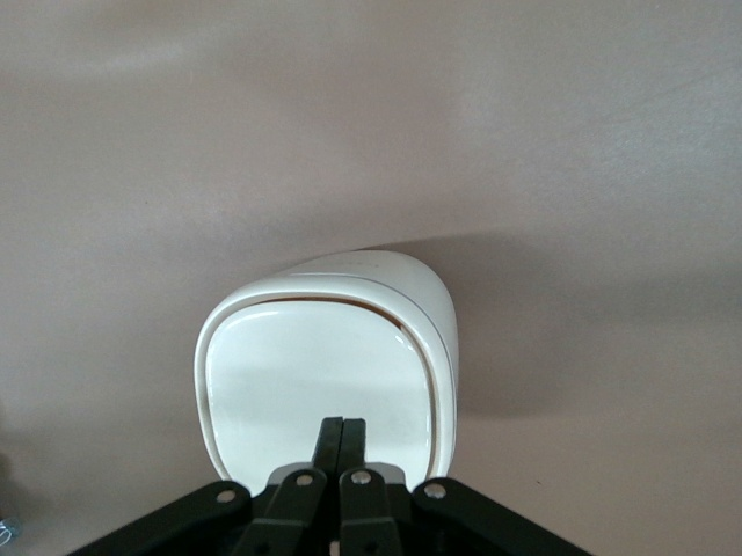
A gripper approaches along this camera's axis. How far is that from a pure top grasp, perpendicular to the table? 17°
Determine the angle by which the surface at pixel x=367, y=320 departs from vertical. 86°
